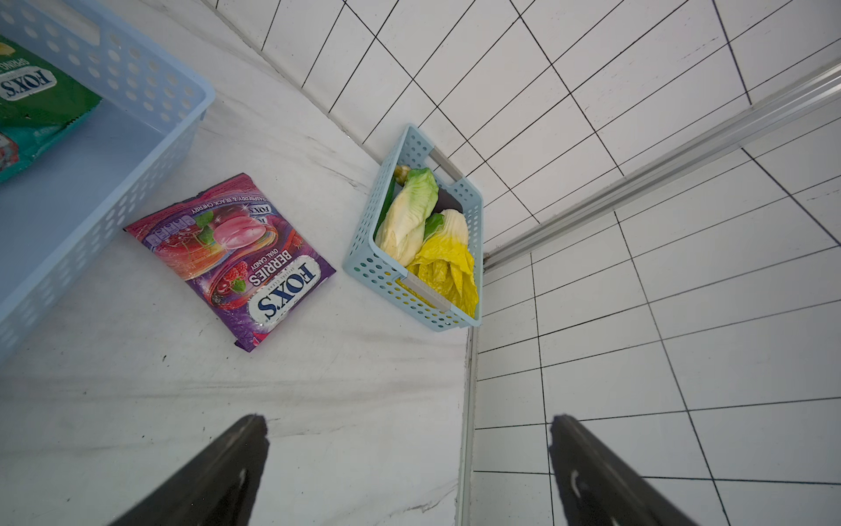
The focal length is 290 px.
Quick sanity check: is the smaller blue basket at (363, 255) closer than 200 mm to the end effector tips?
No
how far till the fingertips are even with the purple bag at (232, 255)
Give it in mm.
205 mm from the fingertips.
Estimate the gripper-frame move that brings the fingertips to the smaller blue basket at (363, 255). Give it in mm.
You'd move 59 mm left, 69 mm down and 271 mm forward.
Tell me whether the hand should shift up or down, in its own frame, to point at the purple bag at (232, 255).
For pointing at the purple bag at (232, 255), the required vertical shift in the gripper's own frame is down.
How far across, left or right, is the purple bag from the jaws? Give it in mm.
179 mm left, approximately.
